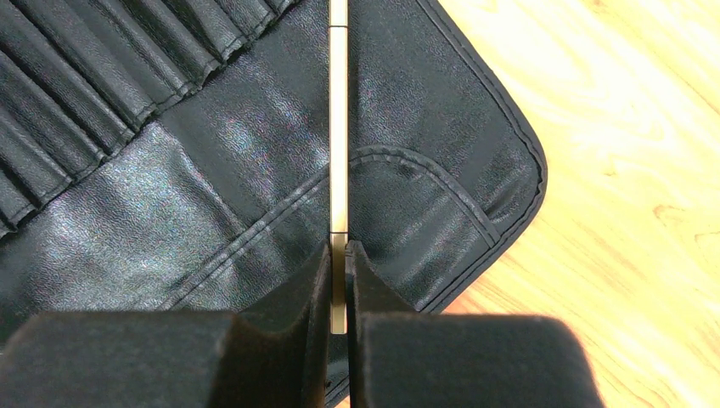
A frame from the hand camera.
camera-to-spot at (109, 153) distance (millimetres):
142
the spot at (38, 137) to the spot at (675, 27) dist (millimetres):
262
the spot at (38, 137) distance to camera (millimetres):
139
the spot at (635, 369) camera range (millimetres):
167
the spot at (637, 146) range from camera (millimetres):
157
